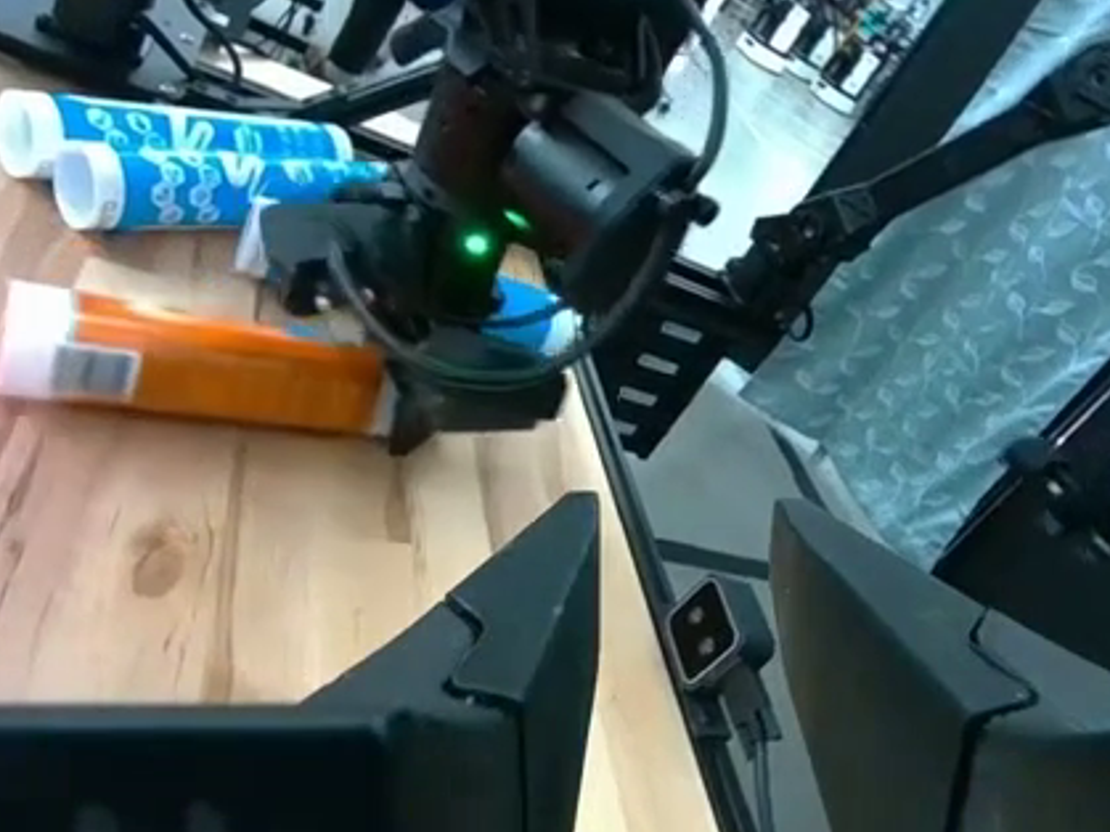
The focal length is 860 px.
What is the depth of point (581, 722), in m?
0.088
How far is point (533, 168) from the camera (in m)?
0.345
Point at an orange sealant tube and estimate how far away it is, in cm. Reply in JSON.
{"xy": [99, 348], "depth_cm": 36.9}
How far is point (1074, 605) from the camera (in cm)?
207.0
